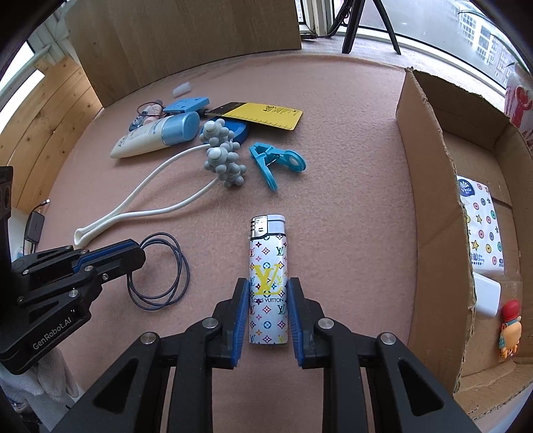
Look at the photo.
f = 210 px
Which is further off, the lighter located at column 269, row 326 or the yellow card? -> yellow card
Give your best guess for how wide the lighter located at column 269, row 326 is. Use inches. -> 0.8
